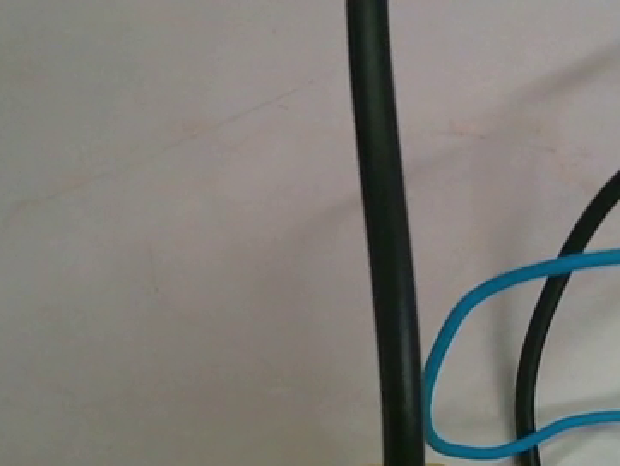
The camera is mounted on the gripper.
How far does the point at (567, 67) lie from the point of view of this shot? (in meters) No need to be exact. 0.12 m
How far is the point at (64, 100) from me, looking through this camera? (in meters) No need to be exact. 0.11 m
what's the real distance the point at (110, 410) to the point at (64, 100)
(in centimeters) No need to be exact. 5 cm
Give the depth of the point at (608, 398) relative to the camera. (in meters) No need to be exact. 0.11 m
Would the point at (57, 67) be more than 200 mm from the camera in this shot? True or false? False
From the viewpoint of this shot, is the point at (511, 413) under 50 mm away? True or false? False
